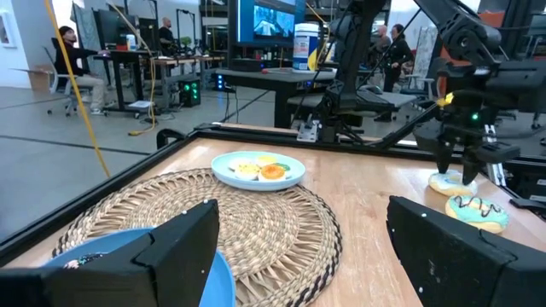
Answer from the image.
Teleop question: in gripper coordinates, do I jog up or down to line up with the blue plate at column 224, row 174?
down
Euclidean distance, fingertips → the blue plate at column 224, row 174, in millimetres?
412 millimeters
